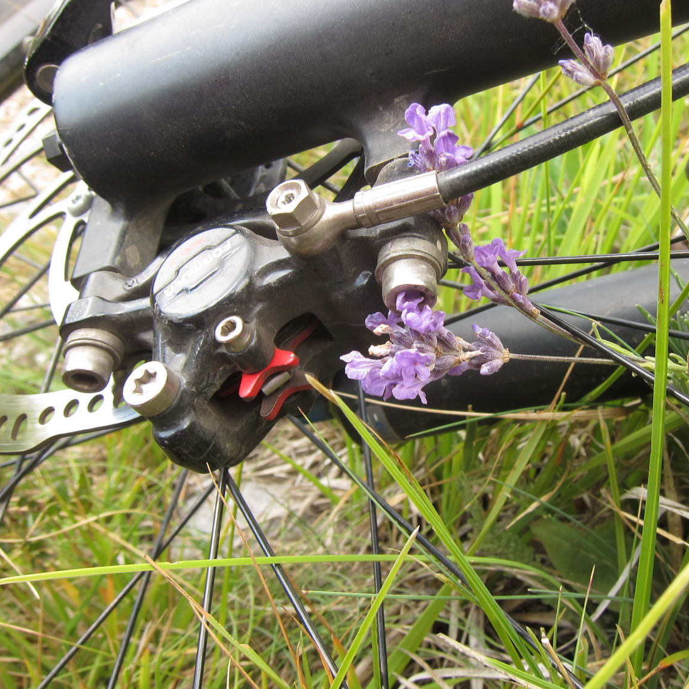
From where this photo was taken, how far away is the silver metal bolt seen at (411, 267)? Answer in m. 0.200 m
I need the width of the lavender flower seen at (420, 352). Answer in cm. 2.3 cm
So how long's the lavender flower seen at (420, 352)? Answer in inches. 1.3 in
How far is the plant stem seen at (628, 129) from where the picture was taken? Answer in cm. 19.2 cm
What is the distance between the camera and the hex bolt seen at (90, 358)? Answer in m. 0.231 m
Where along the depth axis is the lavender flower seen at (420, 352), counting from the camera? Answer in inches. 7.8 in
